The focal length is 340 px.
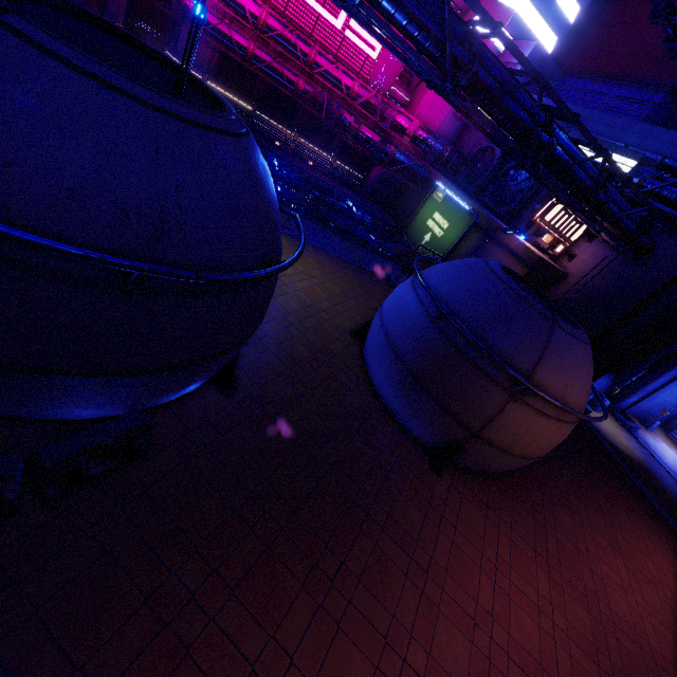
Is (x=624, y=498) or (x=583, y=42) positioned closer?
(x=624, y=498)

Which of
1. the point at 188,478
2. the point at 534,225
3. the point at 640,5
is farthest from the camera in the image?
the point at 640,5

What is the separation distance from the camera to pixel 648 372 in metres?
24.4

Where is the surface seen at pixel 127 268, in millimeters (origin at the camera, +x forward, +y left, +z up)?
(3928, 2449, 816)

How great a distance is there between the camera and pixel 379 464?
9.12 m

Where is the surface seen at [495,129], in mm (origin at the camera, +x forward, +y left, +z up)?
(13055, -6058, 8057)

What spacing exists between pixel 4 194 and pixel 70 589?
16.3 feet

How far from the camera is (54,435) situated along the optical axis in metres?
5.66

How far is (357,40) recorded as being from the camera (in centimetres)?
3334

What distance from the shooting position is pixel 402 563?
739cm

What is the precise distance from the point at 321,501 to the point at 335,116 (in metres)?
34.4

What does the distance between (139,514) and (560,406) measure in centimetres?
950

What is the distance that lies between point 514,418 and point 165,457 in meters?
8.51

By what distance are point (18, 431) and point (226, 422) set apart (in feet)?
11.2

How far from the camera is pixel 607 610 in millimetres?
9797

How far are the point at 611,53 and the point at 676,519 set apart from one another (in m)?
38.5

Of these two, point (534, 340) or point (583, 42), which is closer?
point (534, 340)

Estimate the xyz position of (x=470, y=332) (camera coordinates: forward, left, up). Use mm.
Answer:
(8859, -3447, 152)

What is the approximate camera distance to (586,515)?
42.7 ft

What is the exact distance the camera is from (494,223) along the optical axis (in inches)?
982

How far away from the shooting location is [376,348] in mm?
11430

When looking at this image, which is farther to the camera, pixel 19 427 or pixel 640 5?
pixel 640 5

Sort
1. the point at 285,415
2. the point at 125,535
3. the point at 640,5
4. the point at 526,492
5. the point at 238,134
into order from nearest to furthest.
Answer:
the point at 125,535 → the point at 238,134 → the point at 285,415 → the point at 526,492 → the point at 640,5
